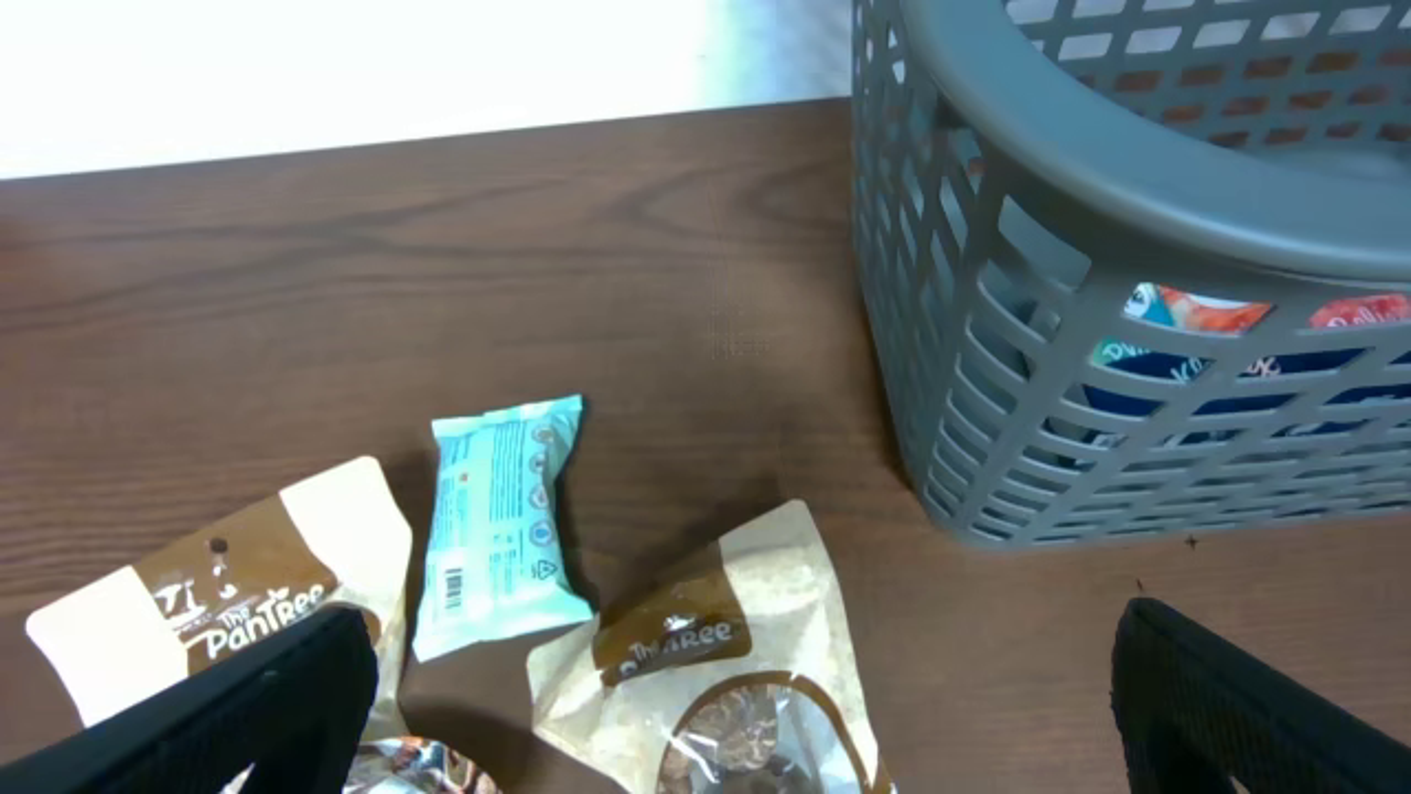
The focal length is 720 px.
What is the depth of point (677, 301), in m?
0.460
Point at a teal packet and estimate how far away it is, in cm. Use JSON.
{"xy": [497, 594], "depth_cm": 33.7}
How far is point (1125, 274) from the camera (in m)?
0.146
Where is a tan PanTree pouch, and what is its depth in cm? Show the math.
Pixel: (697, 691)
Endpoints: (534, 729), (849, 644)
Span in the image = √((849 − 534)² + (729 − 644)²) = 326 px
Physical span ≈ 14.3 cm
Distance from the camera = focal length × physical span ÷ span in the image = 720 × 14.3 ÷ 326 = 31.6 cm
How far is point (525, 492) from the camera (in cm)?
35.7
